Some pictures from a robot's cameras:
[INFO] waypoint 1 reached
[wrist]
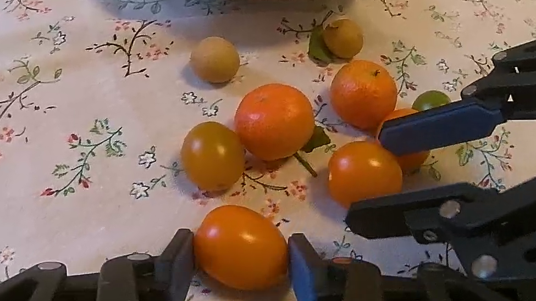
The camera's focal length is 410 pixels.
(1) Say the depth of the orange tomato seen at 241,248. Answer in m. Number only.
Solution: 0.144
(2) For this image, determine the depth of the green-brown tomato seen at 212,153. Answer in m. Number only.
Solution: 0.179
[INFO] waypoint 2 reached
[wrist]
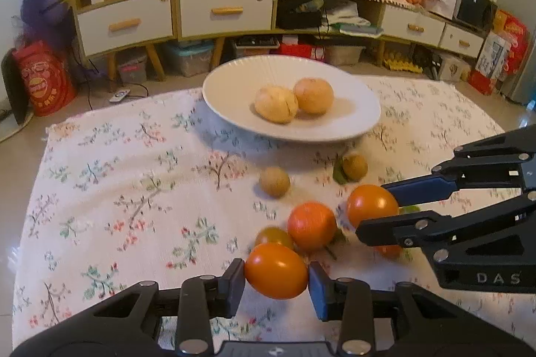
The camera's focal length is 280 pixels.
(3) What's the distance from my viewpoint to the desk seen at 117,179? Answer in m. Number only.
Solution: 0.241
